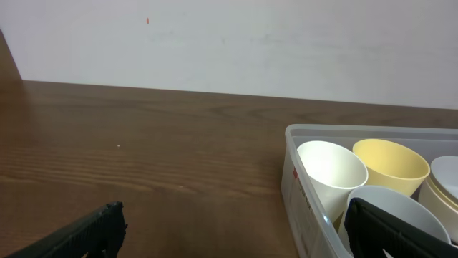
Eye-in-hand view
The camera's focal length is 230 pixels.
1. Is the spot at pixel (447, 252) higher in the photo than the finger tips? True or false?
False.
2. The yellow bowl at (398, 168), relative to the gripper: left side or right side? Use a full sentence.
Measured against the claw, the yellow bowl at (398, 168) lies right.
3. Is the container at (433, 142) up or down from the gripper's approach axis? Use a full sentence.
In gripper coordinates, pointing straight at the container at (433, 142) requires the gripper to move down.
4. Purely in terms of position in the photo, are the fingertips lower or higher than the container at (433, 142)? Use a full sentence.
In the photo, the fingertips appear lower than the container at (433, 142).
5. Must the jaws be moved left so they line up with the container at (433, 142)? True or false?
False
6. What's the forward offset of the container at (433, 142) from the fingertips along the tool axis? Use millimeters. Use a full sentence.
Measured along the approach axis, the fingertips are short of the container at (433, 142) by 203 mm.
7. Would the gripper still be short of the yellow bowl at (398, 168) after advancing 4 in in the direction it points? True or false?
True
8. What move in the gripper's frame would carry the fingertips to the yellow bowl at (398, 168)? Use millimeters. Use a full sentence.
The TCP reaches the yellow bowl at (398, 168) after a tool-frame translation of 204 mm right, 93 mm down and 161 mm forward.
